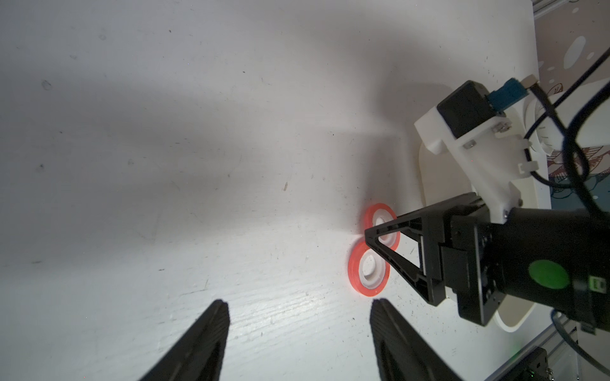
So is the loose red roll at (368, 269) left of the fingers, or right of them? Right, no doubt.
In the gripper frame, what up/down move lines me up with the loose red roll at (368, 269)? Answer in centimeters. For the arm to point straight at the loose red roll at (368, 269), its up/down shift in the gripper's own frame is 9.4 centimeters down.
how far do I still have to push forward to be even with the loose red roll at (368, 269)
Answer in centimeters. Still 10.9 centimeters.
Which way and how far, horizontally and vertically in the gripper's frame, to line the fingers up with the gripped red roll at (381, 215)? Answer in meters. Move the gripper 0.090 meters right and 0.048 meters down.
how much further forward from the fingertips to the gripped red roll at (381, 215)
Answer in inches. Looks like 5.5 inches.
